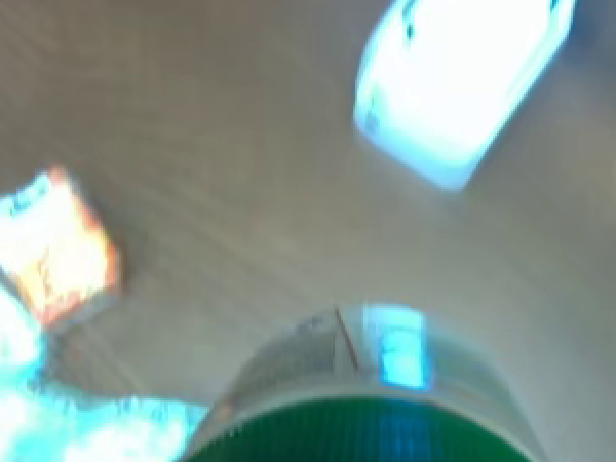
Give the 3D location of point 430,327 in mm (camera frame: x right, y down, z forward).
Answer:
(75, 59, 396)

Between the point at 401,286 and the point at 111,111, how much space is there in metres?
0.223

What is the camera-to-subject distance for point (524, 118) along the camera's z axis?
0.455 meters

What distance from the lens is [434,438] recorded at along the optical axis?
74 mm

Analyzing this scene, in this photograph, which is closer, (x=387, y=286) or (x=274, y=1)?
(x=387, y=286)

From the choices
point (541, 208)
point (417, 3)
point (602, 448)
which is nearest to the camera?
point (602, 448)

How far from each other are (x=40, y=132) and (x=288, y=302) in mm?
199

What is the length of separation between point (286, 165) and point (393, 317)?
0.402 ft

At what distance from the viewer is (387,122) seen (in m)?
0.421

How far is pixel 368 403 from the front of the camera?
0.080m

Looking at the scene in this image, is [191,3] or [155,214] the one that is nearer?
[155,214]

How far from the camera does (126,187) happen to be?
436mm

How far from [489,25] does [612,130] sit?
0.435ft

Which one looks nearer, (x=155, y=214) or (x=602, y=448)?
(x=602, y=448)

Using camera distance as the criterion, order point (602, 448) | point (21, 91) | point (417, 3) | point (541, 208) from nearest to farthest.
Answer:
1. point (602, 448)
2. point (417, 3)
3. point (541, 208)
4. point (21, 91)

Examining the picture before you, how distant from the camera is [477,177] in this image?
1.433 feet

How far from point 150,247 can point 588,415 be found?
11.11 inches

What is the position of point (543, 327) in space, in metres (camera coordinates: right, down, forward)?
(0.145, 0.059, 0.396)

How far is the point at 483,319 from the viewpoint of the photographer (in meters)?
0.398

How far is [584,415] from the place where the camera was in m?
0.374

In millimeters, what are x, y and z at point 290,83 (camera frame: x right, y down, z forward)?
(-10, -101, 466)

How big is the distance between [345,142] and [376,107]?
3.9 cm

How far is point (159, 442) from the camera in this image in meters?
0.349
